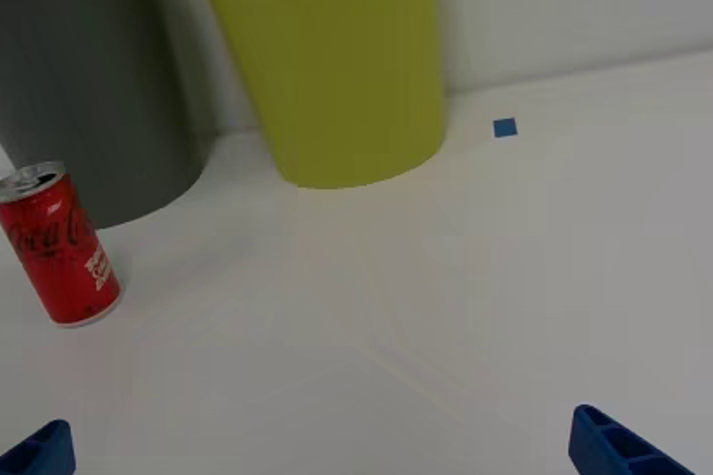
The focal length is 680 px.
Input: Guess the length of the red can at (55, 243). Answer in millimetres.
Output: 111 millimetres.
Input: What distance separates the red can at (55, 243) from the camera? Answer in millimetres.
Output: 436 millimetres.
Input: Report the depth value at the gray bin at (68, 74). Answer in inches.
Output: 20.7 inches.
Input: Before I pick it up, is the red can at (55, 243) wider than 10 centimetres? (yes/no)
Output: No.
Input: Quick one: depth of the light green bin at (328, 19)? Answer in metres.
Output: 0.479 metres.
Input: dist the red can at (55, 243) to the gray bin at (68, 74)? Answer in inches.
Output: 6.3 inches.
